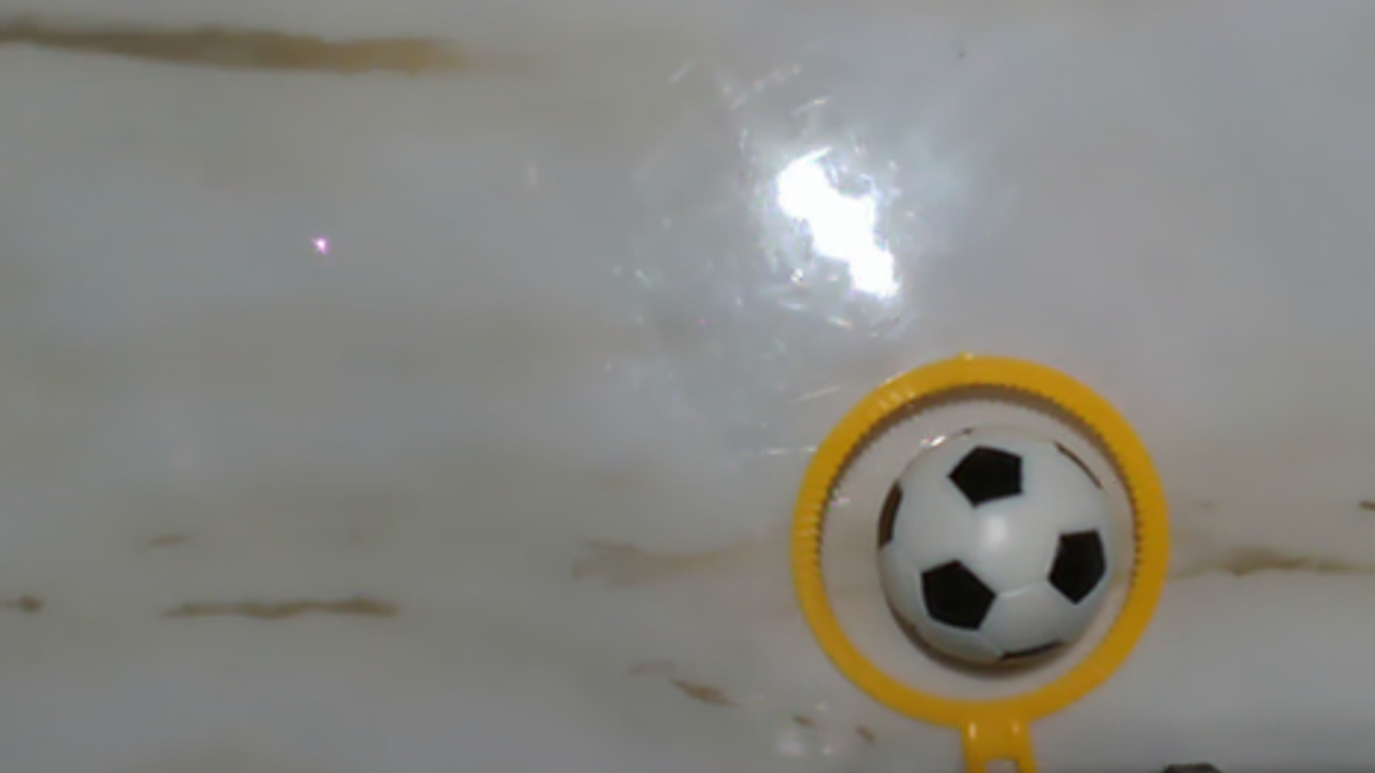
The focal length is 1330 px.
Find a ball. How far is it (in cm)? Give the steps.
Position in the image: (992, 517)
Edges: (994, 429), (994, 665)
Size in pixels = 665 - 429 = 236 px
Physical size ≈ 3.4 cm
Distance = focal length · physical size / size in pixels = 1330 · 3.4 / 236 = 19.2 cm
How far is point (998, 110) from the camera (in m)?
0.218
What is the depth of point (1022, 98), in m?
0.217
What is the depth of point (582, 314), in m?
0.221
